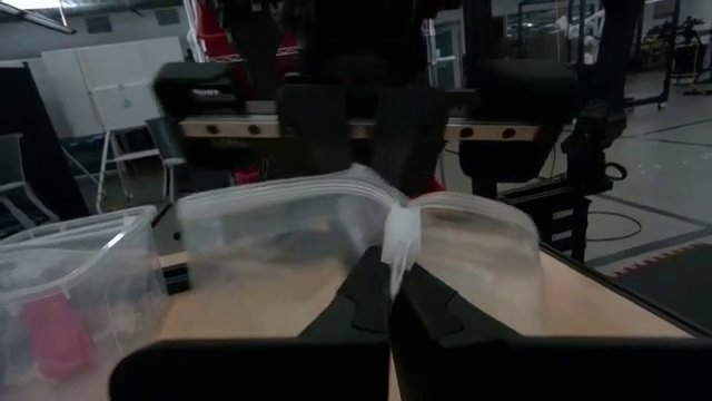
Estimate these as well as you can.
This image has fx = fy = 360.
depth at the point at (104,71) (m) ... 3.63
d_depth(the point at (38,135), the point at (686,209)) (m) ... 0.95
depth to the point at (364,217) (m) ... 0.11
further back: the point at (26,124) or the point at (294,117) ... point at (26,124)
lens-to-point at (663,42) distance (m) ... 4.62
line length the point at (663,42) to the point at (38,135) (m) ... 7.11
